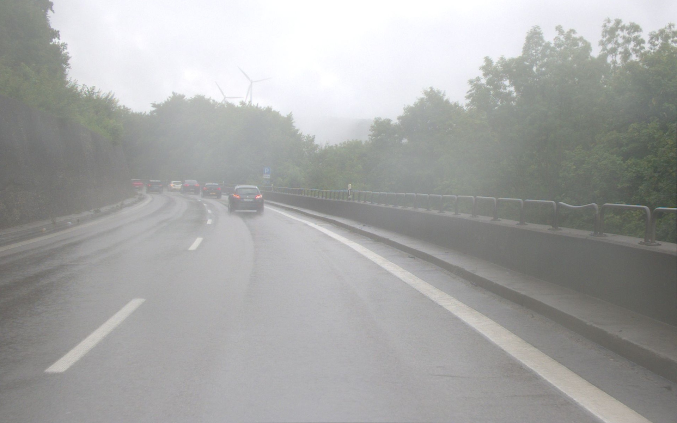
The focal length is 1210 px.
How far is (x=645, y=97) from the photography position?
1828 inches

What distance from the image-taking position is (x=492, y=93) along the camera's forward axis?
5987 centimetres

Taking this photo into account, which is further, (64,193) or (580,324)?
(64,193)

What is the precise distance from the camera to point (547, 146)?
201 ft

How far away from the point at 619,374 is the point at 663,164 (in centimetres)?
3394

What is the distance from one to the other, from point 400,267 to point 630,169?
24221 mm

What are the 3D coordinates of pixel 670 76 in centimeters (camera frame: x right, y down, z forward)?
(1252, -485, 4524)

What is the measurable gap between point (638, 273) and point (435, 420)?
18.7 ft

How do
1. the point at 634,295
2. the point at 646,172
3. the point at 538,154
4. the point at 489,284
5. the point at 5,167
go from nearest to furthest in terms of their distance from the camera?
the point at 634,295
the point at 489,284
the point at 5,167
the point at 646,172
the point at 538,154

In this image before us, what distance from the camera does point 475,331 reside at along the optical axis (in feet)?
41.5

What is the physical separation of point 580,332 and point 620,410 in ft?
12.4

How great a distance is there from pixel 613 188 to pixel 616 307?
32164 mm

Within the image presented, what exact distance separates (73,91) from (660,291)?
4327 cm

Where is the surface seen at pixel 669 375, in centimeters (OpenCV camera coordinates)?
(260, 131, 941)

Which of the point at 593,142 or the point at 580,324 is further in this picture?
the point at 593,142

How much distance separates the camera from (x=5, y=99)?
37.2 meters

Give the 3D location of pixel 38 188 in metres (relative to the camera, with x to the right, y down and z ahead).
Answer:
(-9.58, -0.60, 38.95)

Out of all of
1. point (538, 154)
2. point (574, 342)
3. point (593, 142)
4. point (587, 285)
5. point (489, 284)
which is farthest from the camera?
point (538, 154)

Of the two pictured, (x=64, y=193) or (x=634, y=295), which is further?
(x=64, y=193)

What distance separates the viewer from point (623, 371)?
33.2 ft

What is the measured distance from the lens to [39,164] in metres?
40.3

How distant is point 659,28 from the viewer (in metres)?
57.3

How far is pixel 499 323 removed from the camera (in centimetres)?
1351
